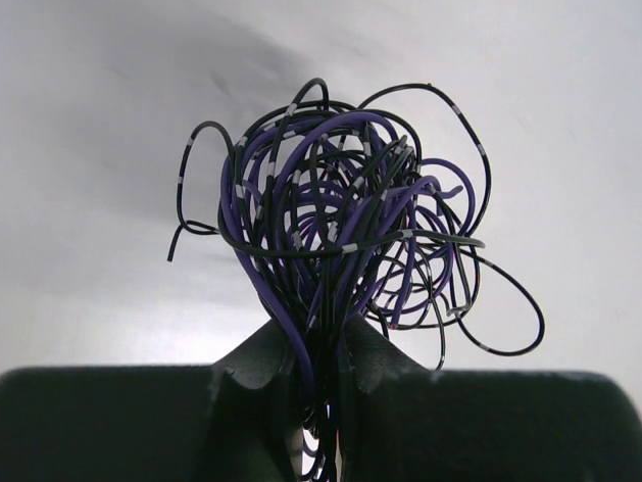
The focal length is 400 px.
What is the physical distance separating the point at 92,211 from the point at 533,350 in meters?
0.266

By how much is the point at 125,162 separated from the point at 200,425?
13.9 cm

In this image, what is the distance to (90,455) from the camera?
29mm

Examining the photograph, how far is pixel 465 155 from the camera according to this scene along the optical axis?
0.181 metres

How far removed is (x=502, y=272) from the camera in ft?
0.717

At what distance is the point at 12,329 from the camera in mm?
166

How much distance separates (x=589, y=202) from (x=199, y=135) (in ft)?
0.663

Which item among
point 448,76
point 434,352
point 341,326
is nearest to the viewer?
point 341,326

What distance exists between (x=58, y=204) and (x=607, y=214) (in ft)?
0.881

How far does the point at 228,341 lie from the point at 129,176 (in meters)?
0.091

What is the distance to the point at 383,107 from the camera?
0.162m

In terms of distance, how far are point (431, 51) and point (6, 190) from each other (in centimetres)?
16.5

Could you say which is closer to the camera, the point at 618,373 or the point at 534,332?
the point at 534,332

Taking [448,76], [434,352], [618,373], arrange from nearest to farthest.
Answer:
1. [448,76]
2. [434,352]
3. [618,373]

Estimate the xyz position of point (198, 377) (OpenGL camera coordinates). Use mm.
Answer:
(-10, -11, -33)

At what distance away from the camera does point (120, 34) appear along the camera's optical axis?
0.129 metres

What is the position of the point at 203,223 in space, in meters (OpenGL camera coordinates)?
(-0.048, 0.007, -0.165)

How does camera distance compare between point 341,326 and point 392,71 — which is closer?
point 341,326

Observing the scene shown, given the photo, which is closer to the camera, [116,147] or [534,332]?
[116,147]

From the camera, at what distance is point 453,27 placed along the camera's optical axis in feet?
0.507

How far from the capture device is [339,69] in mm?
151

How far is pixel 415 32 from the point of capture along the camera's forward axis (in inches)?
5.97

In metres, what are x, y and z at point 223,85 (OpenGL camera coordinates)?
(-0.035, 0.055, -0.143)
